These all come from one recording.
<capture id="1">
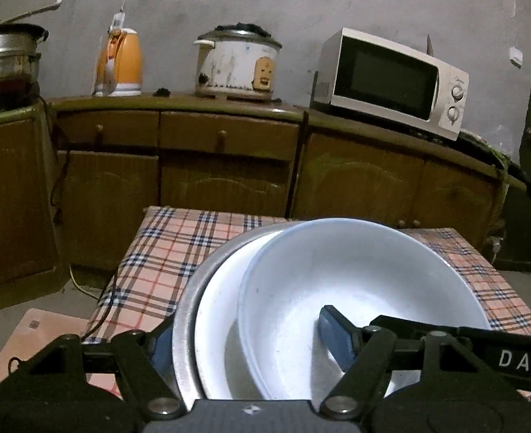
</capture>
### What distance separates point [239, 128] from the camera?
about 0.743m

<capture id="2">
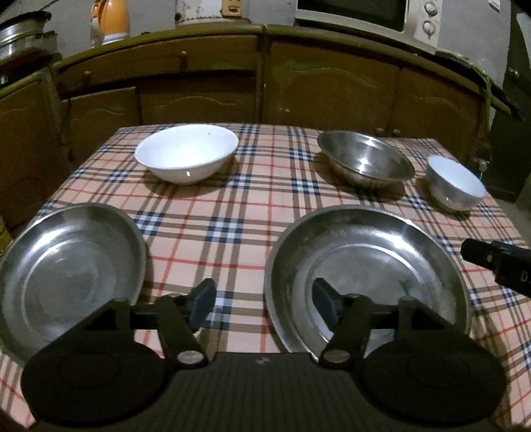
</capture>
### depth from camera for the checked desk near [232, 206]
about 0.308m

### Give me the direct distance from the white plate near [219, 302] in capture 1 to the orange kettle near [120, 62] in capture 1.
about 0.918m

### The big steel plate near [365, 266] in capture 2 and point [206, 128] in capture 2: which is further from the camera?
point [206, 128] in capture 2

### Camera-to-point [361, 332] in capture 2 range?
about 0.072m

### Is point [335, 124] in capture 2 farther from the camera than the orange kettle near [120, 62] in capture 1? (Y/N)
N

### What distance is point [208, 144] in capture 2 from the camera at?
about 0.373m

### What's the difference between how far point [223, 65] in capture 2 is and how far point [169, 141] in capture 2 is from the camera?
about 0.181m

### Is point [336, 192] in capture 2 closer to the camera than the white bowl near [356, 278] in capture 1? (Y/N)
N

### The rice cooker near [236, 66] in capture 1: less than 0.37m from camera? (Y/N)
N

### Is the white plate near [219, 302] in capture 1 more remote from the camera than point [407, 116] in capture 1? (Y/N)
N

